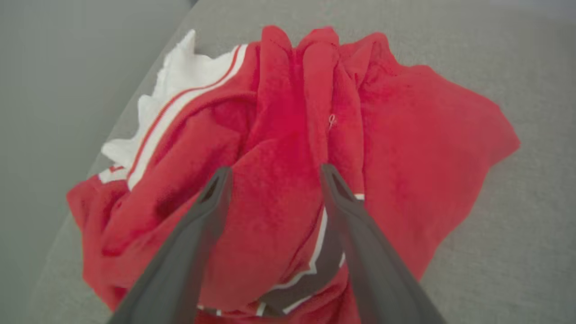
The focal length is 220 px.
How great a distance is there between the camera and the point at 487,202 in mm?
154

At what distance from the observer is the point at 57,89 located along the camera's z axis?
0.29 m

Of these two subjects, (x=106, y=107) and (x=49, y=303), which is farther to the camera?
(x=106, y=107)

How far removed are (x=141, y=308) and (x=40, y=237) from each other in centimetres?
43.1

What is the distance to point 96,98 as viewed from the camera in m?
0.34

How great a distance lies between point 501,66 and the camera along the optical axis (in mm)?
209

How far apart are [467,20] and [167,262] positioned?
0.36m

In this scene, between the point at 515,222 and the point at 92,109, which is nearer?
the point at 515,222

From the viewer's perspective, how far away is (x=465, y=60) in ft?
0.70

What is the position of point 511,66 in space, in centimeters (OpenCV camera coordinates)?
(22.7, -9.0, 20.9)

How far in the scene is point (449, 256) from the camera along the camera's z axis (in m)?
0.14

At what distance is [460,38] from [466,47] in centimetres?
1.6

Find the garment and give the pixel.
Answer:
[404,149]

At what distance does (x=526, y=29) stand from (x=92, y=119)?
60.1 centimetres

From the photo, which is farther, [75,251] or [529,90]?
[529,90]

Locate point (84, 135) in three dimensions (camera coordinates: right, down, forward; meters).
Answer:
(-0.314, -0.031, 0.334)

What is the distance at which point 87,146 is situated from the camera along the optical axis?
0.34 metres

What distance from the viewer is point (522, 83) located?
0.647 ft
